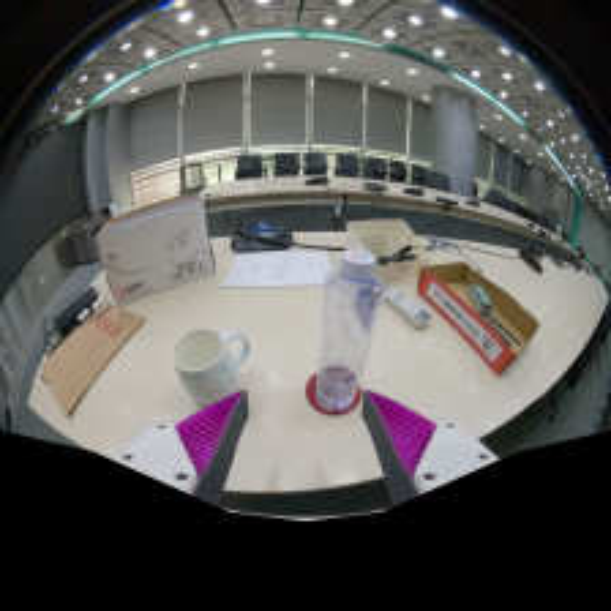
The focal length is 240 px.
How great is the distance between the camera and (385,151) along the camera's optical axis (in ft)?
15.816

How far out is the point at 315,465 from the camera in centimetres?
26.5

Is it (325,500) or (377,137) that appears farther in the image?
(377,137)

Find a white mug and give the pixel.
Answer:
(205,358)

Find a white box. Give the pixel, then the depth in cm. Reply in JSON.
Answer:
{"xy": [156, 252], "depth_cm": 50.9}

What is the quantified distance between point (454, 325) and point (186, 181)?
499.1 cm

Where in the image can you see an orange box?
(481, 309)

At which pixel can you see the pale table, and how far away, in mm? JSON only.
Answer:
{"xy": [274, 355], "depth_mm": 421}

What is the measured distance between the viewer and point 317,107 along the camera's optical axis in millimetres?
3868

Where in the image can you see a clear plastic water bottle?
(347, 323)

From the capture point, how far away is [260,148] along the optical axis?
4.196 metres

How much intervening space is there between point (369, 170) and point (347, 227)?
17.283 feet

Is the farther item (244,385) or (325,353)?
(244,385)

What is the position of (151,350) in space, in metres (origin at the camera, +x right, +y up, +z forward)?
(-0.323, -0.096, 0.411)

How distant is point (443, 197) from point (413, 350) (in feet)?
6.951

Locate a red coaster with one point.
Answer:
[312,394]

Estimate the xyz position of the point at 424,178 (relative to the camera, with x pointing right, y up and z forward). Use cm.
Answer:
(315.6, 338.2, 518.6)

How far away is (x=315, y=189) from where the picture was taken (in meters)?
1.754

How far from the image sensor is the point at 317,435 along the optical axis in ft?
0.992

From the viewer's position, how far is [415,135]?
15.052 feet

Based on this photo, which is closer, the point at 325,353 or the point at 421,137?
the point at 325,353

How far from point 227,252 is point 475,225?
9.215 ft

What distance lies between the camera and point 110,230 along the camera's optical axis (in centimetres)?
40.6
